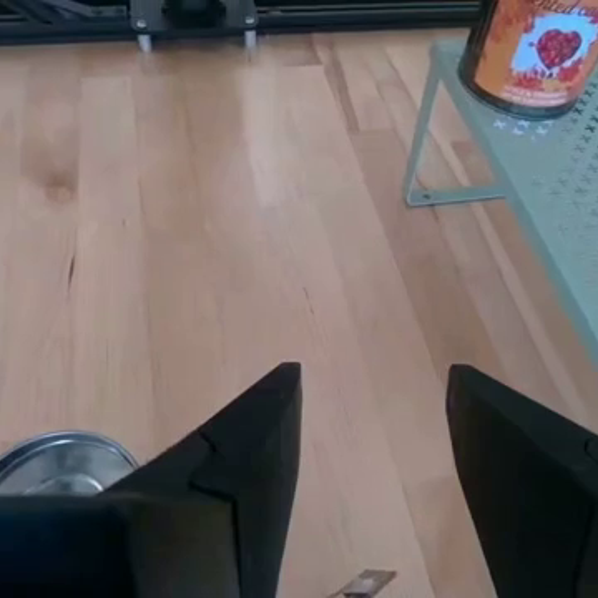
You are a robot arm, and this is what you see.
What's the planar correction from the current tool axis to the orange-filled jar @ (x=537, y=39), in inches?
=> 3.9in right / 3.3in up
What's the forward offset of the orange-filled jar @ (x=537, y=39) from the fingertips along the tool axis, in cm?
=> 21.6cm
